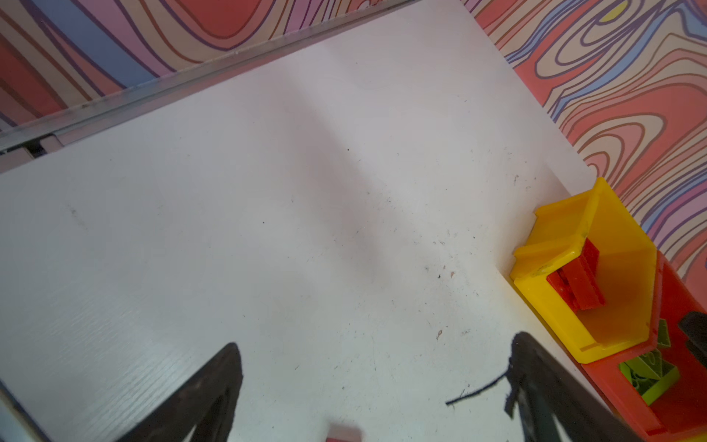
Relative to my fingertips, how far to the side is the yellow container at (597, 332)? A rough figure will do. Tell me briefly.
Roughly 286 millimetres right.
